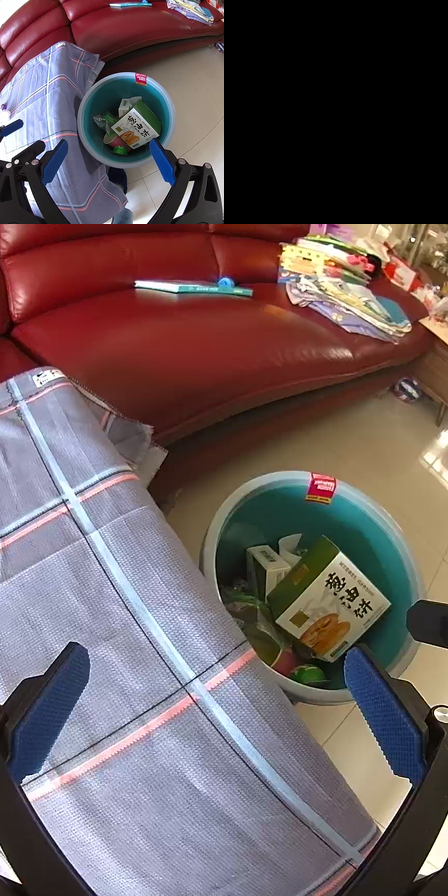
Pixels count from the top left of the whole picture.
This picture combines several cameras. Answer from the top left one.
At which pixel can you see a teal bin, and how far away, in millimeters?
(167, 96), 225 millimeters

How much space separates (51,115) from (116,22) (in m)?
0.542

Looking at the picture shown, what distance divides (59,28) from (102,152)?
0.950 m

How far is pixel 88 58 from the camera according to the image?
40.3 centimetres

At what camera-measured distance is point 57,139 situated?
0.619 feet

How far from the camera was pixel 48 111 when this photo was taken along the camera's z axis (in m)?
0.216

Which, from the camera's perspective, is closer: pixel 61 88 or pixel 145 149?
pixel 61 88

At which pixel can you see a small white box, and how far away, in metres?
(124, 105), 0.333 metres

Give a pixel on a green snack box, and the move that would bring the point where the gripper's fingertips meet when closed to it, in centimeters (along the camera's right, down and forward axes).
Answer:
(138, 127), offset (6.7, 0.3, 12.2)

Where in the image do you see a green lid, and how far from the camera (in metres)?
(120,150), 0.289 metres

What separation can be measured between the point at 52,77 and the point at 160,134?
1.081ft

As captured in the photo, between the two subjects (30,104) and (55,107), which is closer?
(55,107)

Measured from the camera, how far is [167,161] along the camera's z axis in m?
0.068

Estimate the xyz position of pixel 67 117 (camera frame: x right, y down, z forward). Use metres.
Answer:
(-0.095, 0.013, 0.214)

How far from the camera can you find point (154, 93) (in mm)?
265

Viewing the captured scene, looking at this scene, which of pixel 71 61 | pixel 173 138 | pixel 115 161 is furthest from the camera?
pixel 173 138

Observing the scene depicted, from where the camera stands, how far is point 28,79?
11.59 inches

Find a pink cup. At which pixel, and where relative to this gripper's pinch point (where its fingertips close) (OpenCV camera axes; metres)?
[114,139], offset (0.009, 0.048, 0.182)

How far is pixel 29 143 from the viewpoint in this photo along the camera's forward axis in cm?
20.2

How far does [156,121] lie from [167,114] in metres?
0.038

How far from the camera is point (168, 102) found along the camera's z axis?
22.2cm

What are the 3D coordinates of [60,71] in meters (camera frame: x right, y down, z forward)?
(-0.140, -0.111, 0.253)
